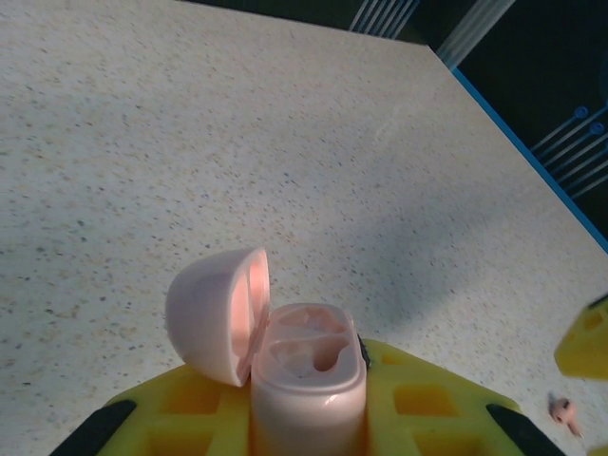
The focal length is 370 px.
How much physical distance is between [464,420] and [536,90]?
76.9 centimetres

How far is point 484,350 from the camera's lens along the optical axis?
1.078ft

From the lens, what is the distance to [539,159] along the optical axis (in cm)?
67.5

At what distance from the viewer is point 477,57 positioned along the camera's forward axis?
725 millimetres

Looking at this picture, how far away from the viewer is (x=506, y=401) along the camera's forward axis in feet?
0.204

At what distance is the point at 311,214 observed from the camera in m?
0.324

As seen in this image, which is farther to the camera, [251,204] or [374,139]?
[374,139]

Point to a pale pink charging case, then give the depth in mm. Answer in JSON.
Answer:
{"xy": [309, 381], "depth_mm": 59}

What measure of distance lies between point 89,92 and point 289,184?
0.174 metres

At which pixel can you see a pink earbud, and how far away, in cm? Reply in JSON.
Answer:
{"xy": [565, 411], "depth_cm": 32.2}

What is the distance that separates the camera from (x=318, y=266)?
296mm

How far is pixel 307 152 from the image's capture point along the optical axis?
14.51 inches

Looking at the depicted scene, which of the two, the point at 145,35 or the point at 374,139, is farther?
the point at 374,139

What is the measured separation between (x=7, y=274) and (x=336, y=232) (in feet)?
0.751

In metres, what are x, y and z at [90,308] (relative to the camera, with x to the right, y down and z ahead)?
(-0.119, 0.045, 0.205)

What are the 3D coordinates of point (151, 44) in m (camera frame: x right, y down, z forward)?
(-0.146, -0.175, 0.351)

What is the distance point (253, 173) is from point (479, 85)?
2.030 feet

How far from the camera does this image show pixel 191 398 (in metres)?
0.067

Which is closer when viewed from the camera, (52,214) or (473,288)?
(52,214)
